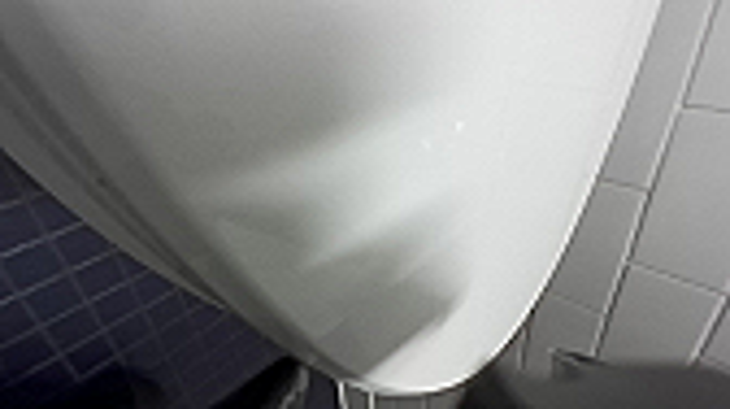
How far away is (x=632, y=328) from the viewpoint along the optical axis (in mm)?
421

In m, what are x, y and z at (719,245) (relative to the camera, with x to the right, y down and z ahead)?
(0.316, 0.026, 0.338)

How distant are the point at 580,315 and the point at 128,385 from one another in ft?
1.994

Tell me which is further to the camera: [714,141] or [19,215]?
[19,215]

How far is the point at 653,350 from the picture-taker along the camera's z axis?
41.4 cm

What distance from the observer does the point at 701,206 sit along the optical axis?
335mm

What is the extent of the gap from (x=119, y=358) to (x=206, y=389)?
7.25 inches

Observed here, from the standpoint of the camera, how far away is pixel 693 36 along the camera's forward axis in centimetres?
29.4

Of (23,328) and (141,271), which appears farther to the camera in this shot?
(141,271)

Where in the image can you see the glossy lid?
(358, 163)

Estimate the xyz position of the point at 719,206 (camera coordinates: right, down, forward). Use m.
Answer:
(0.305, -0.008, 0.327)

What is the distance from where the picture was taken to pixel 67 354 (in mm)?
498

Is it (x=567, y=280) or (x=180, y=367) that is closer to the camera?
(x=567, y=280)

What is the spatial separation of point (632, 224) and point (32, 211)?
2.079ft

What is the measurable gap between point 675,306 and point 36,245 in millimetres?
688

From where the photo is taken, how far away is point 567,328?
477 mm

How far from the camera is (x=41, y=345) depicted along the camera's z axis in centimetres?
47.3

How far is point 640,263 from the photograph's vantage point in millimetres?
389
